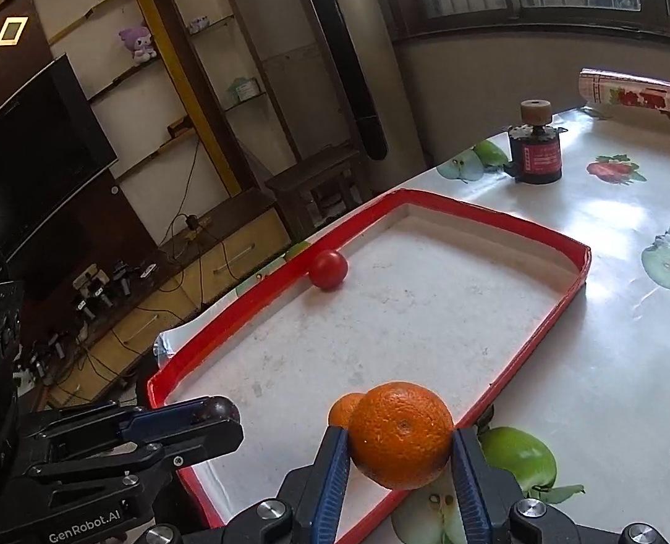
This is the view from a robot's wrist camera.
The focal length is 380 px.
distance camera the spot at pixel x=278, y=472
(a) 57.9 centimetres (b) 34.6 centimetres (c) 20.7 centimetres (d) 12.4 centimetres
(c) 20.7 centimetres
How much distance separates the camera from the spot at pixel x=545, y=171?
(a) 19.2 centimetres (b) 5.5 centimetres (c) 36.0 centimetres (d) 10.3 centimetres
(c) 36.0 centimetres
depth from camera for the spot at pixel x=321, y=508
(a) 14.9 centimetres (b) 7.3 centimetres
(b) 7.3 centimetres
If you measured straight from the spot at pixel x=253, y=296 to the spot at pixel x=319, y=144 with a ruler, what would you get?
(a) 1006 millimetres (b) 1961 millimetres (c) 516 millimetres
(b) 1961 millimetres
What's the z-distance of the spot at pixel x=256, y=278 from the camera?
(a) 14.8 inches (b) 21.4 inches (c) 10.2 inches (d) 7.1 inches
(a) 14.8 inches
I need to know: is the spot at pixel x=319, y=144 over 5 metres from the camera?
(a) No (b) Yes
(a) No
